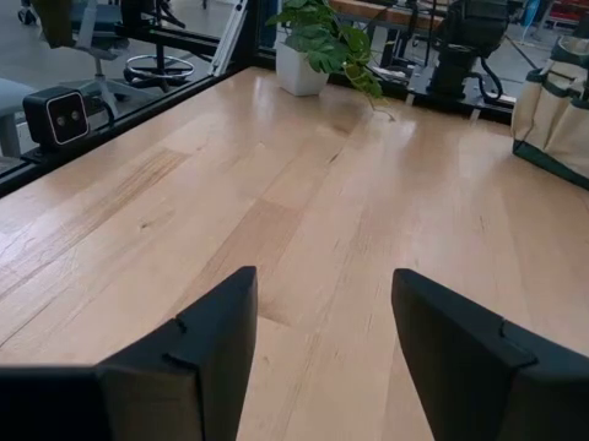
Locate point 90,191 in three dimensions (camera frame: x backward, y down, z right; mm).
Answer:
(-344, -25, -178)

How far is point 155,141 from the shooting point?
43.4cm

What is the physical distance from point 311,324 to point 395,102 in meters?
0.50

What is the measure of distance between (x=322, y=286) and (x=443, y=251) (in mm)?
120

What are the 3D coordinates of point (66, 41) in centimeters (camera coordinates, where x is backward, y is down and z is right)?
(-197.2, -90.3, -114.4)

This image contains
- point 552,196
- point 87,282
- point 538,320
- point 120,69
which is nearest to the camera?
point 87,282

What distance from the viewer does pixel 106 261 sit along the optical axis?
277mm

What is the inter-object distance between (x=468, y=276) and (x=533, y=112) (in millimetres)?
318

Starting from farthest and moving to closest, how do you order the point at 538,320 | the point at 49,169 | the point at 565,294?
the point at 49,169, the point at 565,294, the point at 538,320

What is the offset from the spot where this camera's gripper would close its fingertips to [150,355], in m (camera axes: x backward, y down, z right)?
(0.048, 0.003, -0.033)

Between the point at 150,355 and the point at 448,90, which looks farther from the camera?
the point at 448,90

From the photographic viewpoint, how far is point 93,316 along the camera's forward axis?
0.24 m

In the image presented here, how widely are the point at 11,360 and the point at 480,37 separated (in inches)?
26.79

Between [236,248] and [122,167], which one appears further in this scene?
[122,167]

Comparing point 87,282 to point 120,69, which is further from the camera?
point 120,69

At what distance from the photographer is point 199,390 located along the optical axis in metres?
0.06

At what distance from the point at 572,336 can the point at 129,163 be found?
1.310 feet

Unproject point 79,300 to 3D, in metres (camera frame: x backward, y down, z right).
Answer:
(-0.246, 0.050, -0.134)

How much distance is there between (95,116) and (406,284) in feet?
1.37

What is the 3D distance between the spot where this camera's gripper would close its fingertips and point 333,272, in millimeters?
190

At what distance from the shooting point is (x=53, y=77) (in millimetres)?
2701

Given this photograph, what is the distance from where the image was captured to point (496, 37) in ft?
1.95

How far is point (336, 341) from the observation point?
0.25m

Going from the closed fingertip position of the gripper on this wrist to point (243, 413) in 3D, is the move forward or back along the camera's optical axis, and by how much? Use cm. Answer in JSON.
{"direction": "forward", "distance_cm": 9.3}

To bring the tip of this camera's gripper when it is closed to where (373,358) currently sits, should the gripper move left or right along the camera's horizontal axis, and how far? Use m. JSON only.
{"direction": "right", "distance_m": 0.037}

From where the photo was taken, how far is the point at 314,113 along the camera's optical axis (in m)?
0.56

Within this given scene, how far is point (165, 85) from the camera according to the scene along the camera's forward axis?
101.76 inches
